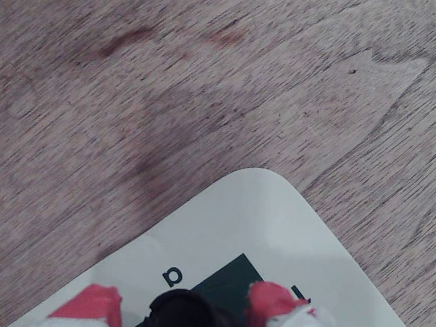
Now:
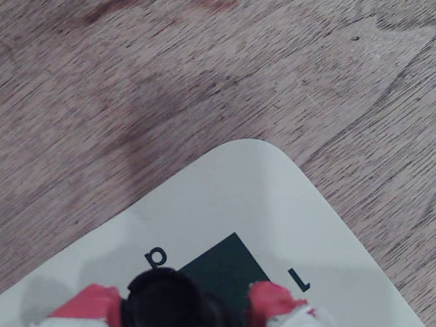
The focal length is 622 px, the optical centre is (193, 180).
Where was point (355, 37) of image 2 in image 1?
[352, 70]
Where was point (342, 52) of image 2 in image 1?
[340, 85]
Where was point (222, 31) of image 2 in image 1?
[229, 65]
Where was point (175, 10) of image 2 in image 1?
[186, 44]
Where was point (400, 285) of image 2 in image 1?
[391, 299]
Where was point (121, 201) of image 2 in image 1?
[140, 225]
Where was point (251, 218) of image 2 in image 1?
[257, 240]
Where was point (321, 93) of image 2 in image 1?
[320, 124]
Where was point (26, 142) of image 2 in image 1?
[50, 169]
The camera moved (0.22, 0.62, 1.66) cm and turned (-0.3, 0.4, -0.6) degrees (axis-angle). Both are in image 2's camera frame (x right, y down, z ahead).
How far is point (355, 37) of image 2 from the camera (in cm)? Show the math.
Match in image 1: (352, 70)
Lens distortion: too large to triangulate
Estimated depth ≈ 16.7 cm
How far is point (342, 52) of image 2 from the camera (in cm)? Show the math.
Match in image 1: (340, 85)
Lens distortion: too large to triangulate
Estimated depth ≈ 16.5 cm
